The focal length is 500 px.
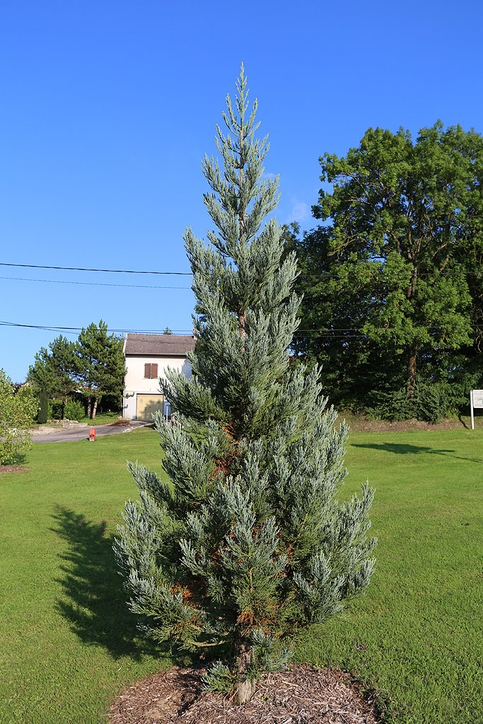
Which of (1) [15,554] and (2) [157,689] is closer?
(2) [157,689]

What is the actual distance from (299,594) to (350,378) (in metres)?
32.4

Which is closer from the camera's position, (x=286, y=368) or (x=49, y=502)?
(x=286, y=368)

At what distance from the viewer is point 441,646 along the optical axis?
20.1 ft

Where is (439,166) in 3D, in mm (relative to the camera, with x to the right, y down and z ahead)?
(11895, -11746, 29828)

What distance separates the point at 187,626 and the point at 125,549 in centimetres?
96

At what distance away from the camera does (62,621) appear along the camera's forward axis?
7523mm

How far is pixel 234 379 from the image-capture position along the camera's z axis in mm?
5195

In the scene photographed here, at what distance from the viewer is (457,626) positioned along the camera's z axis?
6645mm

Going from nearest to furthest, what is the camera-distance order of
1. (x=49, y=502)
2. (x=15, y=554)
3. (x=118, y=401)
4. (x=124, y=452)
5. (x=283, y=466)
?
(x=283, y=466)
(x=15, y=554)
(x=49, y=502)
(x=124, y=452)
(x=118, y=401)

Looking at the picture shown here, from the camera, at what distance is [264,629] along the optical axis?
15.3 feet

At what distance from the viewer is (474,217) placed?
30.7 m

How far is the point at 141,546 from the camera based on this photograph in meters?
4.75

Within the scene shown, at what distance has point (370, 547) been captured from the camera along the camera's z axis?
522 centimetres

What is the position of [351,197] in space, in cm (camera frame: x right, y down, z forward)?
(735, -1103, 3331)

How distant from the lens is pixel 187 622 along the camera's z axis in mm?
4777

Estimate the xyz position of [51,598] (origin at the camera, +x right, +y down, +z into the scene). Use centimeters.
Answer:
(-318, 396, 830)

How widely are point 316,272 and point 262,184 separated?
29771 mm

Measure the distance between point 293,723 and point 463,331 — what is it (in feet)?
93.9

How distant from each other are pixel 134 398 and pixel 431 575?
4329 centimetres

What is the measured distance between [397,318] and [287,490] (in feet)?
86.2

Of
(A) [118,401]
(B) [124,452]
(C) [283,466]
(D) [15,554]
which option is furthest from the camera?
(A) [118,401]

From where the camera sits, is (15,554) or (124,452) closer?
(15,554)
